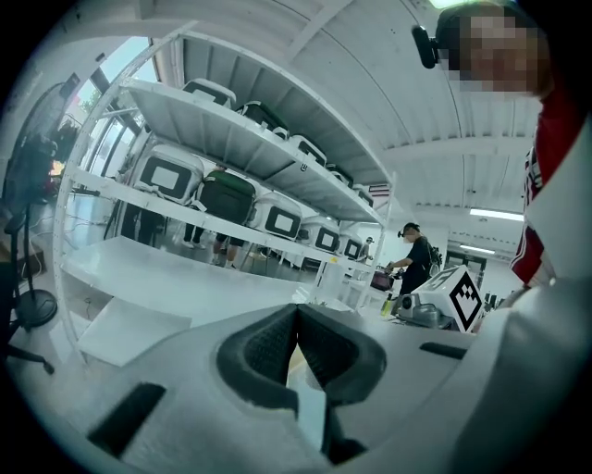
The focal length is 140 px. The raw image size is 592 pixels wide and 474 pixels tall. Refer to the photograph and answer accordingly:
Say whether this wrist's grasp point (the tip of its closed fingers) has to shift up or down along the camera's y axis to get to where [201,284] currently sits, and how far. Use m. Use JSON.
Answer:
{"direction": "down", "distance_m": 0.227}

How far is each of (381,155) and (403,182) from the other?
1.09m

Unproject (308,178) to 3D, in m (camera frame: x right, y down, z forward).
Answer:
(0.080, -0.357, 0.840)

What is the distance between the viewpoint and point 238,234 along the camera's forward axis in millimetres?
520

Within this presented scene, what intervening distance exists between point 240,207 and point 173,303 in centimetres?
55.6

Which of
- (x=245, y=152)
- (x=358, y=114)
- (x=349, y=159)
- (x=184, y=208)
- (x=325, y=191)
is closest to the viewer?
(x=184, y=208)

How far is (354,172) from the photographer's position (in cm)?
126.2

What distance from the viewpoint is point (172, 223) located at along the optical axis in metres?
3.03

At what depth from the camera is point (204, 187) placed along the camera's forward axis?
1.952ft

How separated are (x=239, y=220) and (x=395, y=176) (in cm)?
151.1

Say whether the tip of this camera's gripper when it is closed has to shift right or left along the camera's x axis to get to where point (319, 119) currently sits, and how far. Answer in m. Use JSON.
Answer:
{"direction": "right", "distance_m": 0.153}

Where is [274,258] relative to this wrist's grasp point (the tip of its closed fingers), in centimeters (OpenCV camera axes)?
(-63.8, 65.3, 392.0)

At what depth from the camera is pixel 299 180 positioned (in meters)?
0.91

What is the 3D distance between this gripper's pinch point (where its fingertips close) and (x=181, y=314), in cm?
58.7

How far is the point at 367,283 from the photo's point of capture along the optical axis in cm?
114.3

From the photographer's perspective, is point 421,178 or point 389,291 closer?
point 389,291

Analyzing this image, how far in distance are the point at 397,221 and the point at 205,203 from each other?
5641 mm

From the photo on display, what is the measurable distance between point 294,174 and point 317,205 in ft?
2.03

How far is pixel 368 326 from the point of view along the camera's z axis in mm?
64

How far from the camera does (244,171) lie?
1046mm

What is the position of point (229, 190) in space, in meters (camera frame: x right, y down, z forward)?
(-0.339, -0.230, 0.663)

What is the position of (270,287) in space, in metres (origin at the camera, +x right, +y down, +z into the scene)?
(-0.196, 0.412, 1.040)

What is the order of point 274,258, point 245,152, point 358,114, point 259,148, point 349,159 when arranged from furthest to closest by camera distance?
1. point 274,258
2. point 358,114
3. point 349,159
4. point 245,152
5. point 259,148

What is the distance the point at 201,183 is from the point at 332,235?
3.026ft

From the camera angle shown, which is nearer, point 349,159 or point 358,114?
point 349,159

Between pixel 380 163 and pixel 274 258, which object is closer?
pixel 380 163

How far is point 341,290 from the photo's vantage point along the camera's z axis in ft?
6.05
